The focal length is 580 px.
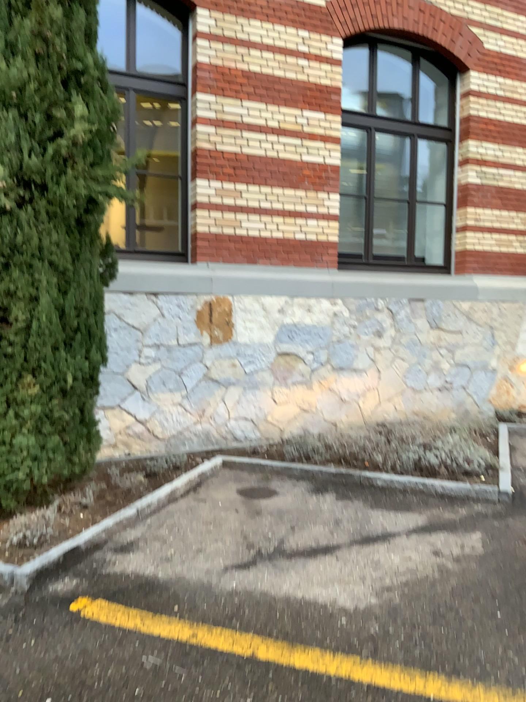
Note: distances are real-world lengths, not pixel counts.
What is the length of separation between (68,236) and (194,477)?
7.29ft

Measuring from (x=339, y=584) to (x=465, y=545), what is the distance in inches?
37.0

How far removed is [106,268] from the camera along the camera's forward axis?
3.94 m

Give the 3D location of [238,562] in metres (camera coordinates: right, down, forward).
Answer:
(-0.13, 1.25, 3.33)

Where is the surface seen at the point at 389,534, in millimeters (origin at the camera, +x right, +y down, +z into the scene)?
(809, 1217, 3717)

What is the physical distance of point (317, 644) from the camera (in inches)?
99.9

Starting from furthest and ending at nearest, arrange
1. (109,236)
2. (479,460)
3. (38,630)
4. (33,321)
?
(479,460)
(109,236)
(33,321)
(38,630)

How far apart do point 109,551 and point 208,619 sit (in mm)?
923

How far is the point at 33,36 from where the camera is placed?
318 centimetres

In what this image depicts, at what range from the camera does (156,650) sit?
248 cm

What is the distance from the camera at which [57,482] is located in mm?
3801

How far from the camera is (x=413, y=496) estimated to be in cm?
437

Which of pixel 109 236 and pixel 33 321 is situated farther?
pixel 109 236

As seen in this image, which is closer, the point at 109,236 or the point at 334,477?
the point at 109,236

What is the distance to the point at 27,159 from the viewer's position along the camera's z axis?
3.24 meters

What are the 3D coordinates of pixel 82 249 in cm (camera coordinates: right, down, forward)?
(-108, -56, 352)

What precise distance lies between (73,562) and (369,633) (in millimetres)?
1649

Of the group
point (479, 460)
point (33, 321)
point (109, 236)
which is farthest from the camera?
point (479, 460)

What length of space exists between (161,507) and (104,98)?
272 cm

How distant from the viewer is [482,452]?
480cm

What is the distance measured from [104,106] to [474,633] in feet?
11.3

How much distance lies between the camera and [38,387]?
11.2 feet
